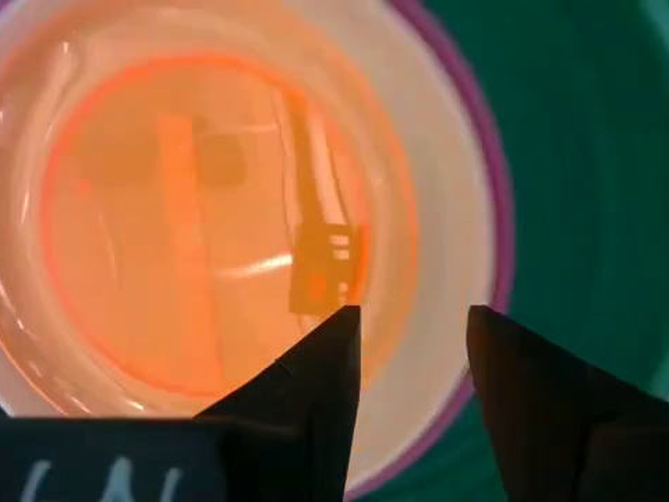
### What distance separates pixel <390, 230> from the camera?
14.2 centimeters

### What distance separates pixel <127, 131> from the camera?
15.0 centimeters

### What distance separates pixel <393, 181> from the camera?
14.0 centimeters

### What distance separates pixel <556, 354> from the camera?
7.5 centimeters

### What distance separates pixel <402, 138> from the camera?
13.8 centimeters

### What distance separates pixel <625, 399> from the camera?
5.9 centimeters

